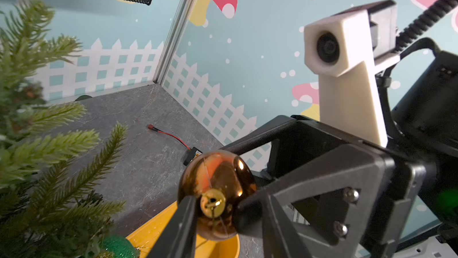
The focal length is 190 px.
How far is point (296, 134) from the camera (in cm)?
16.2
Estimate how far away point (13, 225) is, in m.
0.169
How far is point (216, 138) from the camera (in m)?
0.812
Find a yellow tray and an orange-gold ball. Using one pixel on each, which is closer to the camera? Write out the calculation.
Yellow tray: at (216, 255), depth ≈ 43.6 cm
Orange-gold ball: at (218, 178), depth ≈ 10.1 cm
Compare the depths: 10.1 < 43.6
Answer: orange-gold ball
